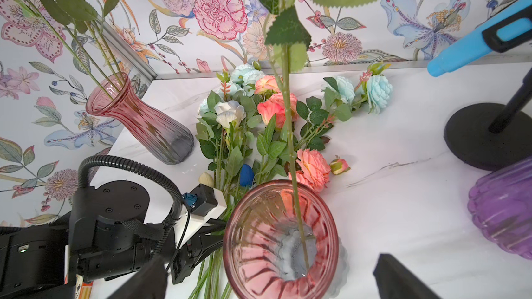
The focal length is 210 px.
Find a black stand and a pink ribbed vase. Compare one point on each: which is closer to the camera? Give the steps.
Black stand: pixel (492, 133), depth ≈ 33.0 cm
Pink ribbed vase: pixel (281, 298), depth ≈ 16.6 cm
Compare the depths: 16.6 < 33.0
Closer: pink ribbed vase
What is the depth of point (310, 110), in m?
0.449
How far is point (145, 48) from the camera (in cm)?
74.5
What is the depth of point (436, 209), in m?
0.326
